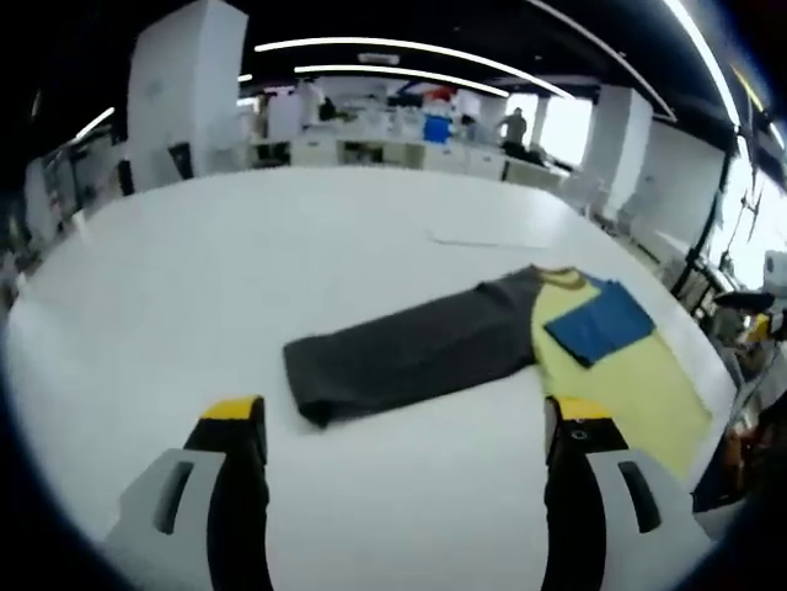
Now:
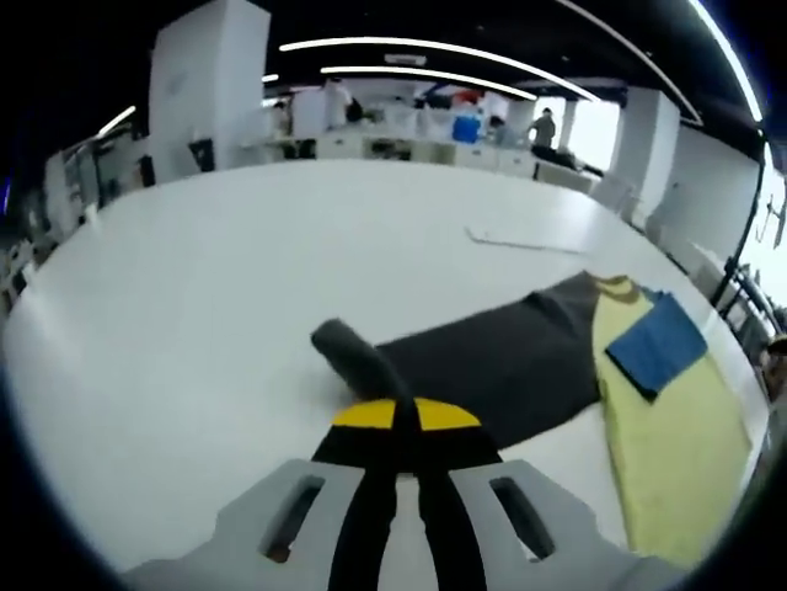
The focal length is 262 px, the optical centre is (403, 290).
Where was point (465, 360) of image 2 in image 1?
[423, 333]
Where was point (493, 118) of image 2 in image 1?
[465, 117]
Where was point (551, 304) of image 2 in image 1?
[497, 292]
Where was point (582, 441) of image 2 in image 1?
[519, 394]
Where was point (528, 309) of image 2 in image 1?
[475, 296]
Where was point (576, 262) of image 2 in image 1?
[527, 257]
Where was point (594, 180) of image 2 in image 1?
[563, 176]
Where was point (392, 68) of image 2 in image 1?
[366, 67]
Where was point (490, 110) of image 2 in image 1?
[462, 107]
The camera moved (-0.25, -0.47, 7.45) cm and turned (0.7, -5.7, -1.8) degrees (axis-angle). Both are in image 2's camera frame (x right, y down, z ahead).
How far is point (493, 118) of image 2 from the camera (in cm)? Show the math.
Same point in image 1: (465, 117)
Lens distortion: too large to triangulate
Depth ≈ 365.9 cm
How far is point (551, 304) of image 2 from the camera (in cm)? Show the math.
Same point in image 1: (497, 292)
Lens distortion: too large to triangulate
Depth ≈ 26.0 cm
